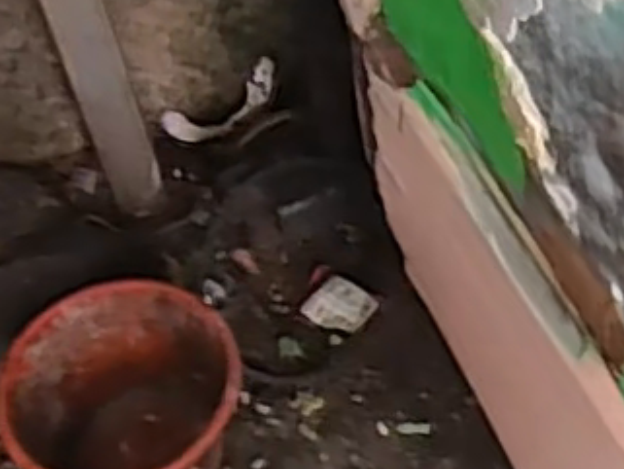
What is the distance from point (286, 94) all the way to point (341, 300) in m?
0.326

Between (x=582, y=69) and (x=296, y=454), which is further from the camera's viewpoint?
(x=296, y=454)

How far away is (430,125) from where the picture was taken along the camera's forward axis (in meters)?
0.752

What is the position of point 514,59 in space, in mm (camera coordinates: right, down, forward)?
(101, -88, 582)

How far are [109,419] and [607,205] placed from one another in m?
1.046

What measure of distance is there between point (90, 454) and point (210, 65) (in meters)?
0.550

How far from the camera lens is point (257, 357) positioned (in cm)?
155.2

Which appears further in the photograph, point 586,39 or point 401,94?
point 401,94

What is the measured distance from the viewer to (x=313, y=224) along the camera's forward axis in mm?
1583

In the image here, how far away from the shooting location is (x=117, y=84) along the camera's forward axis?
1.439 meters

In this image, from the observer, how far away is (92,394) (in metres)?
1.472

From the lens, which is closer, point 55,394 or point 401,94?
point 401,94

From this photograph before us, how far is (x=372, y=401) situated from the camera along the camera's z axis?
1516 mm

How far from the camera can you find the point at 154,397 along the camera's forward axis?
58.67 inches

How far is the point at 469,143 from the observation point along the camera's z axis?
0.722 metres

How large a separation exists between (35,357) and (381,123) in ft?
2.405

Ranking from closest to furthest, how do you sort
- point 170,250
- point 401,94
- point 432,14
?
1. point 432,14
2. point 401,94
3. point 170,250

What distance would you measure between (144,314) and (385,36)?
0.722 metres

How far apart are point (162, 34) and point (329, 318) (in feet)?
1.439

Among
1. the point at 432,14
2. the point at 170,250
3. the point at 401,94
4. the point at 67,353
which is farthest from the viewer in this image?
the point at 170,250

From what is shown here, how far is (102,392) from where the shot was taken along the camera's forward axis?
147.2 cm

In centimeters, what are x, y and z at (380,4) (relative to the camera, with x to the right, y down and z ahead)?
(4.6, -15.4, 78.3)

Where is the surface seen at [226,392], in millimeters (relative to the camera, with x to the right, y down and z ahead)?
(-94, 173, 1298)
